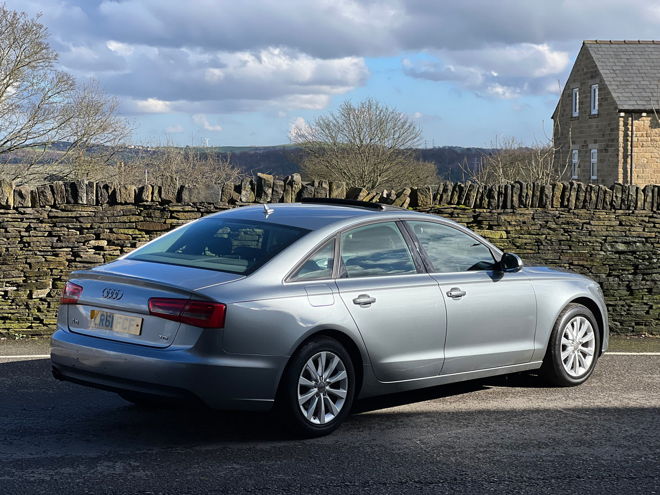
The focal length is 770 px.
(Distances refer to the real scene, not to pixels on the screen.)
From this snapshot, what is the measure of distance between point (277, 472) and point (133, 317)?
1.31 m

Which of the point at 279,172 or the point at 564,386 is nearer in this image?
the point at 564,386

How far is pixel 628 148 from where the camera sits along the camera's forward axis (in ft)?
137

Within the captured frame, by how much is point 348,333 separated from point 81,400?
93.1 inches

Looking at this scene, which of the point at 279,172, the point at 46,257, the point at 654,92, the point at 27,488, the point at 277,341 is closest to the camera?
the point at 27,488

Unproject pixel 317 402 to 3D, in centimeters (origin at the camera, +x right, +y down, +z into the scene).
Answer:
(-8, 103, 511)

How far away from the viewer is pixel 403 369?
5578mm

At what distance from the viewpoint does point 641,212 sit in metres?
10.8

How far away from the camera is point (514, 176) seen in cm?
3391

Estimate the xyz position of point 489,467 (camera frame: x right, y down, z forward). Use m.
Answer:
(0.94, 1.30, 4.57)

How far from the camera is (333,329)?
5152 mm

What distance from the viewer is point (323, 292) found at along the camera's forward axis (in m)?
5.17

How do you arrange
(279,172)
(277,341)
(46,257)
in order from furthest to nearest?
1. (279,172)
2. (46,257)
3. (277,341)

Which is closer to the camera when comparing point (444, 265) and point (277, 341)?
point (277, 341)

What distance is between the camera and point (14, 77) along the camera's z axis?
1422 inches

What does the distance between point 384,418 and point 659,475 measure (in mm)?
1961

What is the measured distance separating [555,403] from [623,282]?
4995mm

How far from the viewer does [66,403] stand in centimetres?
600

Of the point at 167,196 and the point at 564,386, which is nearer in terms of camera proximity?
the point at 564,386

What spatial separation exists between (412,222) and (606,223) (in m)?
5.61

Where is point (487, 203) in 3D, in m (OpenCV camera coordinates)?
(2.15, -0.60, 10.58)

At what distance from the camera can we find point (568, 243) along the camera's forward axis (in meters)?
10.6

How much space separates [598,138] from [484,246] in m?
40.8
